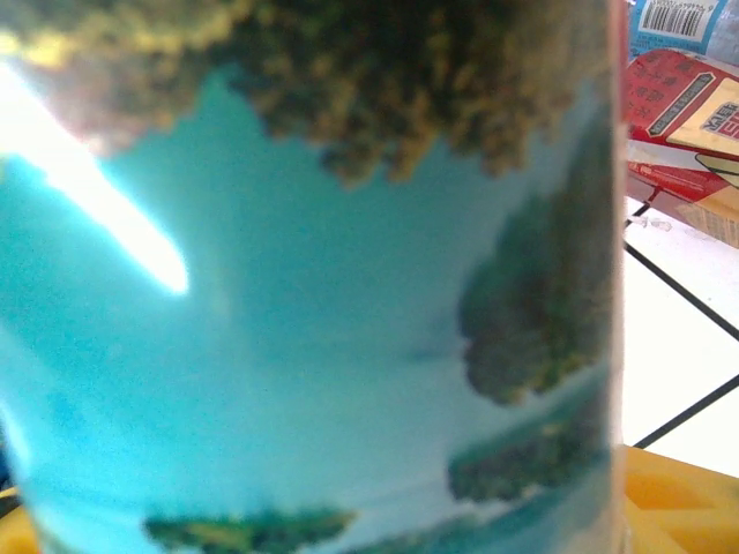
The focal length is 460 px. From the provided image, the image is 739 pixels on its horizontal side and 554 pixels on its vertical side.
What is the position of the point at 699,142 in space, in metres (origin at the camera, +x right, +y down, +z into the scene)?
(0.145, -0.061, 0.198)

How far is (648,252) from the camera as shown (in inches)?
10.09

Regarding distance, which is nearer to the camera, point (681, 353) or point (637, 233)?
point (681, 353)

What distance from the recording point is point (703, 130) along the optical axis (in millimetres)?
199

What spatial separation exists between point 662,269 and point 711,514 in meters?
0.23

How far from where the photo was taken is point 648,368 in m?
0.23

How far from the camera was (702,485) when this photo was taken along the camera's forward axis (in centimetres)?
6.4

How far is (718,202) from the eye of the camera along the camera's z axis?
0.19 meters

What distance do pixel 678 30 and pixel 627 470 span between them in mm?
258

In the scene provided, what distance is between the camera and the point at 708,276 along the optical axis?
233 millimetres

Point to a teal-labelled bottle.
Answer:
(312, 299)

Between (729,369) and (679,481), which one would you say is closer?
(679,481)

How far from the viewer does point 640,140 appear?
21.6 centimetres

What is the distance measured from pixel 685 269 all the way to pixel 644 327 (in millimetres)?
37

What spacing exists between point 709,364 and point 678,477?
0.19 meters

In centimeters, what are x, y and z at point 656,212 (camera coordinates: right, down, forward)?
(16.6, -4.0, 26.2)

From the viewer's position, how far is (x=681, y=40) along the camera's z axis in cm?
23.4

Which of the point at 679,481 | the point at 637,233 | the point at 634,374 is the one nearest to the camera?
the point at 679,481
